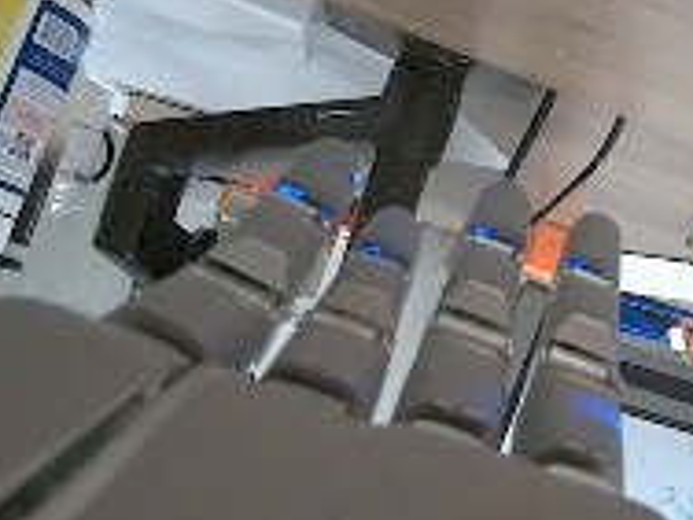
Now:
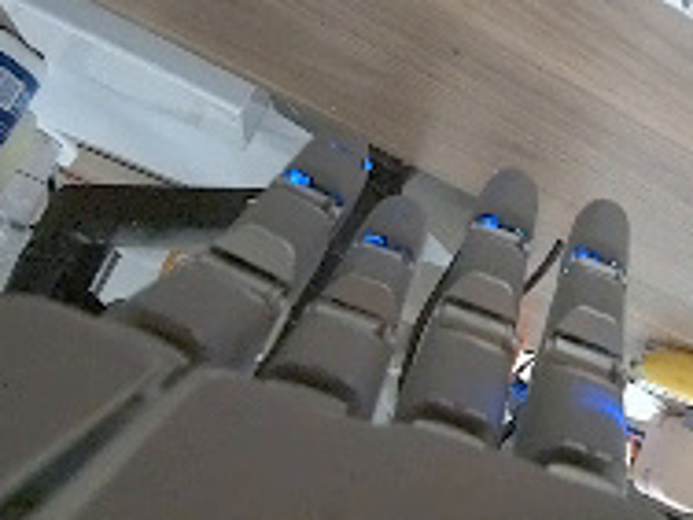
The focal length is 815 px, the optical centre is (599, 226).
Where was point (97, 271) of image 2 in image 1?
[180, 200]
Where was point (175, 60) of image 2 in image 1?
out of view
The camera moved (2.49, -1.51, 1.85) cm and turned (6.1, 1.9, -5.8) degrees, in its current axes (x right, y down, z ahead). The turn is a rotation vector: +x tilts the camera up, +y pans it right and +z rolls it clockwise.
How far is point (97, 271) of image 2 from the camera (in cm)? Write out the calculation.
In image 1: (180, 200)
Lens distortion: small
With the camera's turn undone = (180, 200) rotated by (-6.1, -1.9, 5.8) degrees = (146, 243)
Shift in x = 146 − 97 = 49 px
Pixels from centre = 146 − 599 = -453 px
Depth = (focal length × move right − pixels from centre × move ahead) ÷ shift = (815 × 2.49 − (-453) × 1.85) ÷ 49 = (2029.35 − (-838.05)) ÷ 49 = 2867.4 ÷ 49 = 58.5 cm
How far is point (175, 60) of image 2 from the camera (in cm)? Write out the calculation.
In image 1: out of view, so can't triangulate
Depth by eye ≈ 47.0 cm
